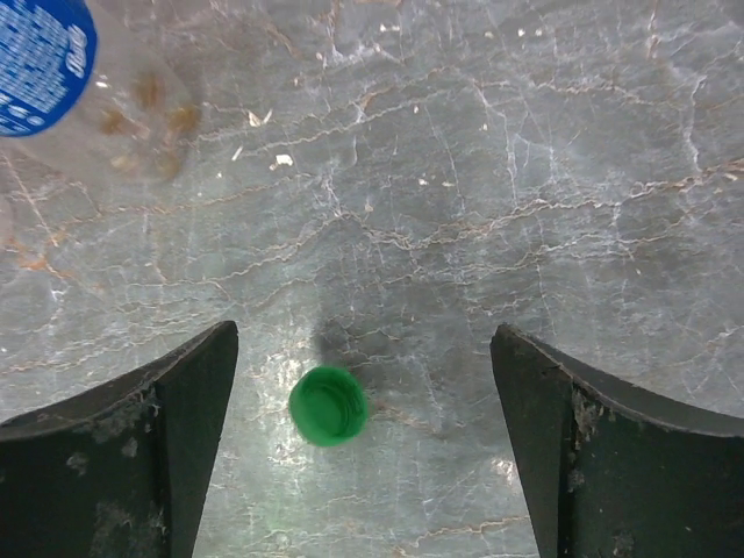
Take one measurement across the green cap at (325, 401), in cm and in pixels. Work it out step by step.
Physical span ~ 3.0 cm
Opposite edges: (310, 370), (346, 441)
Span in the image = sqrt((346 - 310)**2 + (441 - 370)**2) = 80 px
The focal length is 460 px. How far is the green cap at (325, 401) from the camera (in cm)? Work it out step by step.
Depth = focal length * physical span / span in the image = 460 * 3.0 / 80 = 17.2 cm
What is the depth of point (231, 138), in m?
0.21
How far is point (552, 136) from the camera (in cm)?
18.8
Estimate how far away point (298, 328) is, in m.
0.20
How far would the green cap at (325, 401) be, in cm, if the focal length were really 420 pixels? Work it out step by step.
Depth = focal length * physical span / span in the image = 420 * 3.0 / 80 = 15.8 cm
